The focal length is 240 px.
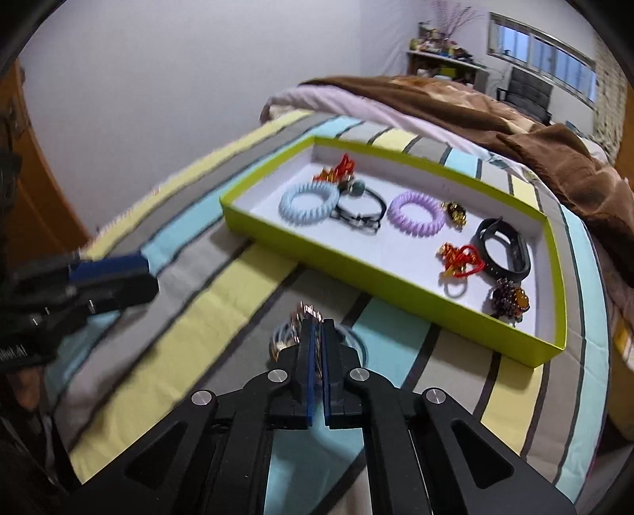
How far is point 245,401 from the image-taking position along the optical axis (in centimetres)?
6.4

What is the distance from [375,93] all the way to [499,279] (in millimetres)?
655

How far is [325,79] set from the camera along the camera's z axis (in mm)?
600

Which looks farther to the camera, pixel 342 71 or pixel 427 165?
pixel 342 71

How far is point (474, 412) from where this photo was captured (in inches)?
4.05

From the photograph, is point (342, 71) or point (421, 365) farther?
point (342, 71)

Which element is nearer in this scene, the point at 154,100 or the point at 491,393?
the point at 491,393

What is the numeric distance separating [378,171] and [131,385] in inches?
11.92

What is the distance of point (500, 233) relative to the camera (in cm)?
18.7

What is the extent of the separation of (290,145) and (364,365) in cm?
30.2

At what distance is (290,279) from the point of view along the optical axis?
174 millimetres

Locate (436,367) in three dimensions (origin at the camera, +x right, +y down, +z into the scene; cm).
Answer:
(7.4, 6.1, 12.5)

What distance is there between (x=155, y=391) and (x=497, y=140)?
29.12 inches

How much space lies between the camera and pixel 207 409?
0.056 meters

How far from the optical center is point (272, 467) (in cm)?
9.5

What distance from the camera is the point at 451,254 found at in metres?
0.164

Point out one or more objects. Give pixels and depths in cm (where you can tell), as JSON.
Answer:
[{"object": "gold charm hair tie", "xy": [295, 331]}, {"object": "green tray", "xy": [357, 273], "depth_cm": 14.8}, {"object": "striped blanket", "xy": [246, 301], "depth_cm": 16.3}]

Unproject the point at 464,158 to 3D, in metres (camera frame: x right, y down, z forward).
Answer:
(0.218, -0.157, 0.281)
